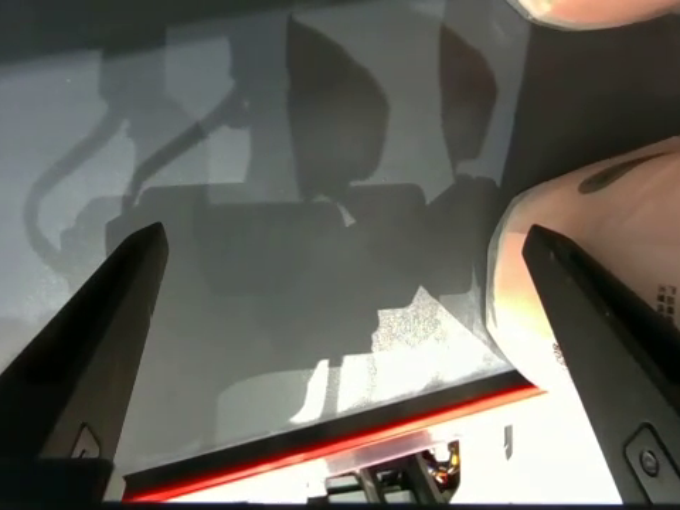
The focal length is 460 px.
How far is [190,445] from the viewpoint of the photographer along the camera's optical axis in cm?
15.5

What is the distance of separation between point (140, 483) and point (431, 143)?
0.154 metres

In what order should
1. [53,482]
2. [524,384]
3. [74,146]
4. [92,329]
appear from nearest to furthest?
1. [53,482]
2. [92,329]
3. [74,146]
4. [524,384]

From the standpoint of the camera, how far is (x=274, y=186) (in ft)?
0.508

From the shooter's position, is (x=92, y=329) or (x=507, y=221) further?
(x=507, y=221)

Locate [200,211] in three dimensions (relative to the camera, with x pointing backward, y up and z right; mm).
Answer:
(-151, 14, -46)

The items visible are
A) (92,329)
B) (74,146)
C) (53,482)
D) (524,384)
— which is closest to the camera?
(53,482)

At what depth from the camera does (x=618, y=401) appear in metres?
0.091

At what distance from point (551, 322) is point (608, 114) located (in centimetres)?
10.0

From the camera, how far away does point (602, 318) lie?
0.095 m

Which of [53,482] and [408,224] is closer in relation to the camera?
[53,482]

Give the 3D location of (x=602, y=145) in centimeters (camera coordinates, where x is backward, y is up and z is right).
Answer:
(-17.6, 4.0, 9.6)

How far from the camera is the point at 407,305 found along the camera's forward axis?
0.167m

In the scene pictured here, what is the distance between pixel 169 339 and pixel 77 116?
0.076 metres

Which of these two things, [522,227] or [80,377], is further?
[522,227]

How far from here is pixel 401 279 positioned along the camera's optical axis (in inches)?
6.55

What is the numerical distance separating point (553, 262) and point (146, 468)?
0.464 ft

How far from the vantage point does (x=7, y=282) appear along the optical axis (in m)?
0.140

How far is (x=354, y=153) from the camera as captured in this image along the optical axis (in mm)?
159

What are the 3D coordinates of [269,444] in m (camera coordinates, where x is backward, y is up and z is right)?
(-0.163, -0.067, -0.025)

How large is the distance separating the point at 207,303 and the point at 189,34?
86 mm

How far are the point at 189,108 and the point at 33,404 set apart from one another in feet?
0.344

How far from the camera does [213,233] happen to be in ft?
0.498
